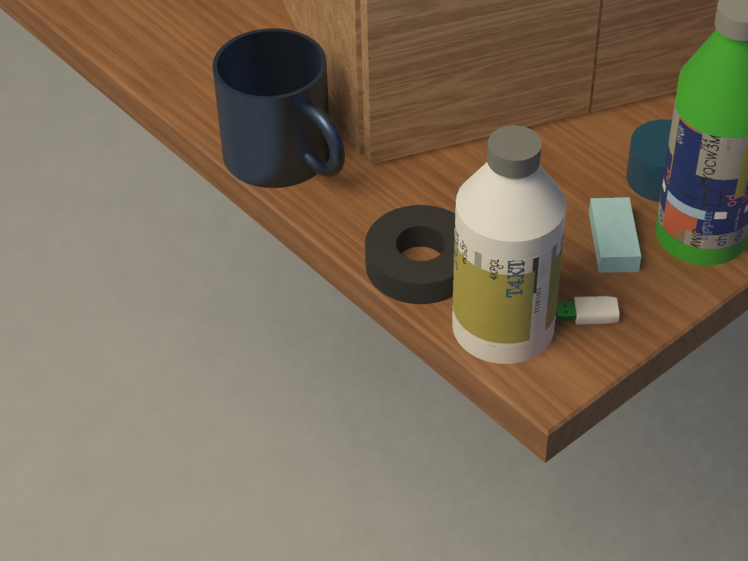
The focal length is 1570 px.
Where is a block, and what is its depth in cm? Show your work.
Pixel: (614, 235)
Endpoints: (593, 238), (635, 231)
Span in the image = √((635 - 593)² + (238 - 231)²) = 43 px
Real span ≈ 2.9 cm
Distance from the camera = focal length × real span / span in the image = 1570 × 2.9 / 43 = 105.9 cm
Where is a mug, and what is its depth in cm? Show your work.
Pixel: (275, 123)
Endpoints: (258, 30), (290, 185)
Span in the image = √((290 - 258)² + (185 - 30)²) = 158 px
Real span ≈ 10.8 cm
Distance from the camera = focal length × real span / span in the image = 1570 × 10.8 / 158 = 107.3 cm
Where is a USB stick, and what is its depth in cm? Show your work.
Pixel: (589, 310)
Endpoints: (556, 311), (618, 309)
Span in the image = √((618 - 556)² + (311 - 309)²) = 62 px
Real span ≈ 3.8 cm
Distance from the camera = focal length × real span / span in the image = 1570 × 3.8 / 62 = 96.2 cm
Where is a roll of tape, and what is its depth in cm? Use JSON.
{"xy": [405, 271], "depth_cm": 99.2}
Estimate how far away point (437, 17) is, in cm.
101.5
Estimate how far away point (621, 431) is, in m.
2.01
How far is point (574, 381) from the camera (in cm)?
95.1
